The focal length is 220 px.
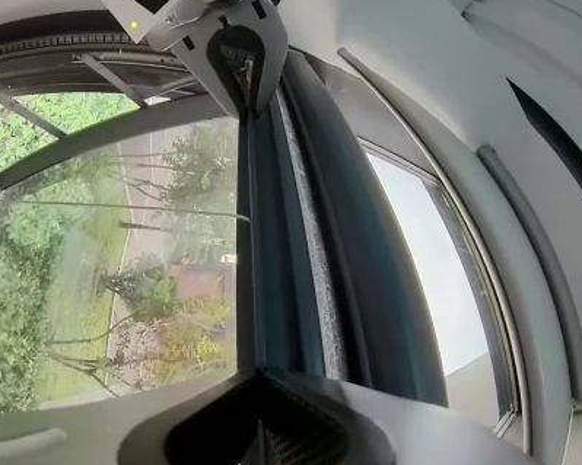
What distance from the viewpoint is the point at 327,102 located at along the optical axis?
22.6cm

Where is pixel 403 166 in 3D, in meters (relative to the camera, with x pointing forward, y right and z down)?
(0.651, 0.341, -0.202)

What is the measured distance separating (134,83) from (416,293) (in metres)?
0.515

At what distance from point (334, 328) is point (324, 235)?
0.061 meters

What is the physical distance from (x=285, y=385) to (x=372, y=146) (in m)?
0.612

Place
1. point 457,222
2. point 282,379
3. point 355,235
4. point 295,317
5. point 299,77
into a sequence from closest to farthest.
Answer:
point 282,379, point 295,317, point 355,235, point 299,77, point 457,222

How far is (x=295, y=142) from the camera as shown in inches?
7.61

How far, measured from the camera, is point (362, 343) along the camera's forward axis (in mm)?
113

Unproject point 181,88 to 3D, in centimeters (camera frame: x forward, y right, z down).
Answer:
(34.9, -19.0, -27.3)

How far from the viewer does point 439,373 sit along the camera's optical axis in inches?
4.13

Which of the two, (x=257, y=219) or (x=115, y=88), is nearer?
(x=257, y=219)

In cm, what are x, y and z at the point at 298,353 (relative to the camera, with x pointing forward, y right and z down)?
(10.9, 0.5, 6.4)

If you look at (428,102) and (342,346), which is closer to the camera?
(342,346)

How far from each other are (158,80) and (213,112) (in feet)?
0.400

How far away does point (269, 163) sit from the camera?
0.546 ft

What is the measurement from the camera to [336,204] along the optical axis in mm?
159

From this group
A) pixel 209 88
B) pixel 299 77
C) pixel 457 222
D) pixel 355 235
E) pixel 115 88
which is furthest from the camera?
pixel 457 222

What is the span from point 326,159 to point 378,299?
0.115 meters

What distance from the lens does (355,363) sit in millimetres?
117

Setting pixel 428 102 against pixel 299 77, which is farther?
pixel 428 102

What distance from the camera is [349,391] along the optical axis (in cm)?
7.4

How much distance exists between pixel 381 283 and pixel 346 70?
443mm

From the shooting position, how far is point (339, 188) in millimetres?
163
